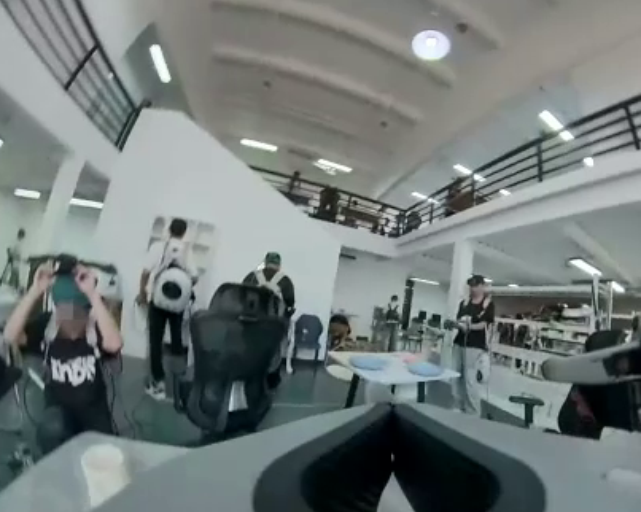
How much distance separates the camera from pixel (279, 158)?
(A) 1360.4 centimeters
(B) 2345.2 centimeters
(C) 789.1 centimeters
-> C
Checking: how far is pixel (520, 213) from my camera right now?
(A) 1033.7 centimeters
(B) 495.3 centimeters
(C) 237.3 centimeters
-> C
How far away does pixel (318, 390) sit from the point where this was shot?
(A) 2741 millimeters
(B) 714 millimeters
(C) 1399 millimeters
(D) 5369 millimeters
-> A
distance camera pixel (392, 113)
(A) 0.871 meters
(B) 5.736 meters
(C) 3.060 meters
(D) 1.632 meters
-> B
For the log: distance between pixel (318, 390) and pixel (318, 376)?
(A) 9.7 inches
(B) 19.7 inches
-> B
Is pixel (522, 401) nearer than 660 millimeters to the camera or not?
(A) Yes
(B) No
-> B
